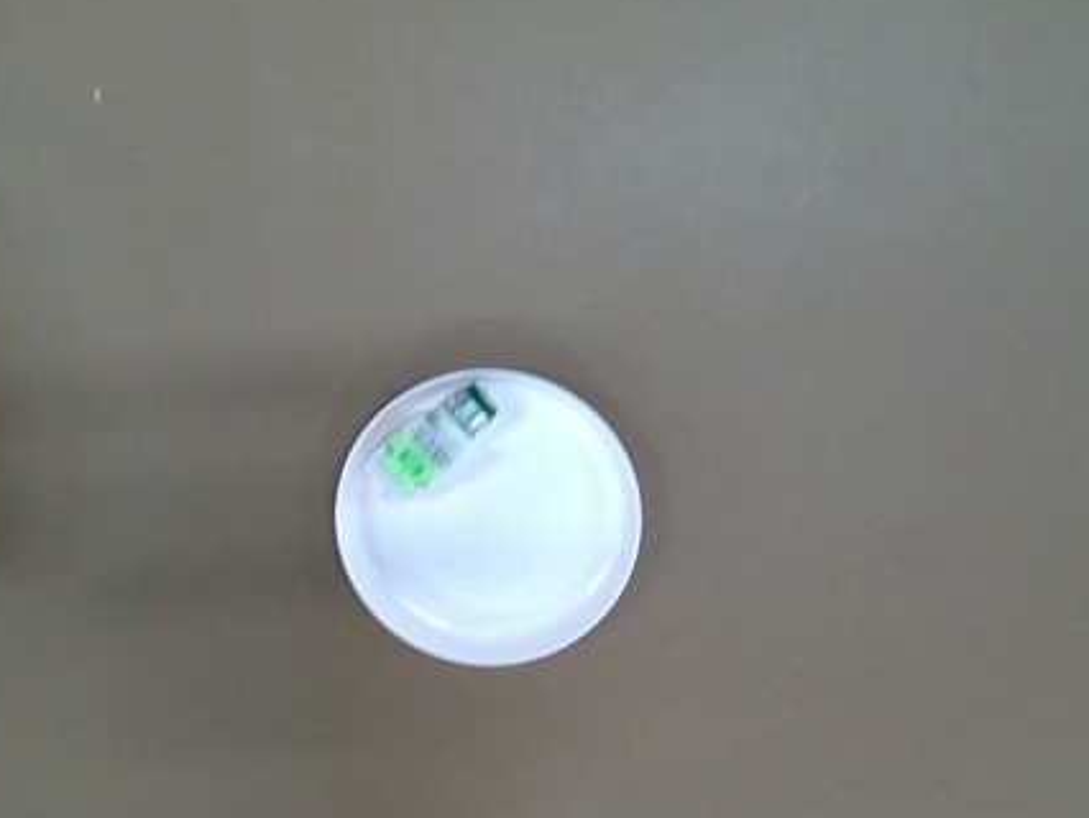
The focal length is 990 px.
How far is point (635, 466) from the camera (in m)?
0.60
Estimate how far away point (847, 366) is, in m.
0.58
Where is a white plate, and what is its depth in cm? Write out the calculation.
Location: (494, 566)
Edge pixels: (336, 517), (640, 517)
Size in pixels = 640 - 336 = 304 px
Actual size ≈ 18.5 cm
Distance from the camera = focal length · actual size / size in pixels = 990 · 18.5 / 304 = 60.2 cm
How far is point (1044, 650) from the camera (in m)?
0.64
